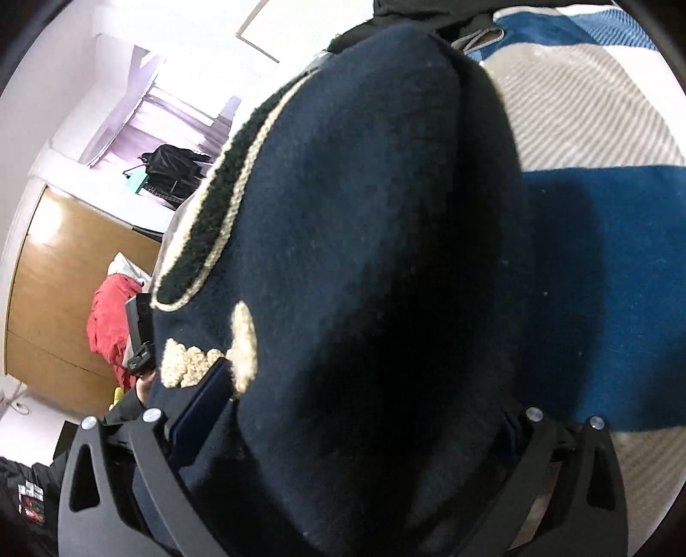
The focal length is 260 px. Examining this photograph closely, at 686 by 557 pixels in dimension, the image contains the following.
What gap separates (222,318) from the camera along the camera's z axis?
0.388 feet

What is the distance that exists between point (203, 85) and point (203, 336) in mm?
4607

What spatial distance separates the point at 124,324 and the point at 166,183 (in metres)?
1.881

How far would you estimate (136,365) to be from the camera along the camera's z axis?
0.915 feet

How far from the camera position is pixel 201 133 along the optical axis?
3322mm

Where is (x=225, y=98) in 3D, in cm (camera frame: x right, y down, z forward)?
(-186.0, -295.9, 299.7)

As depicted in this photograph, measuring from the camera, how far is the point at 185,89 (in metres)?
2.698

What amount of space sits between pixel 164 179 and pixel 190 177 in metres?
0.298

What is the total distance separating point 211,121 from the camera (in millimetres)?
3324

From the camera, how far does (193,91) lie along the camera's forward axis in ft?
9.113

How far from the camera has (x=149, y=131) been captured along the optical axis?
2806 mm

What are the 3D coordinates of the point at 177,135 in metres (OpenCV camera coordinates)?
(-2.734, -2.500, 3.113)

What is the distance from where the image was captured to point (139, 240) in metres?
1.763

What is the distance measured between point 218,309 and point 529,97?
0.252 meters

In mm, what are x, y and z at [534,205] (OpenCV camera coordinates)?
(102, -45, 110)

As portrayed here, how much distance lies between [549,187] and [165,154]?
3.171 meters

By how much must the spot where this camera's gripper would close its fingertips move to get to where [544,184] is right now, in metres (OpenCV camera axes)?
(0.110, -0.095, -0.022)

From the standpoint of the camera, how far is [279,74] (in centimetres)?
84.2

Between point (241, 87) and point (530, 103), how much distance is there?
8.143 ft
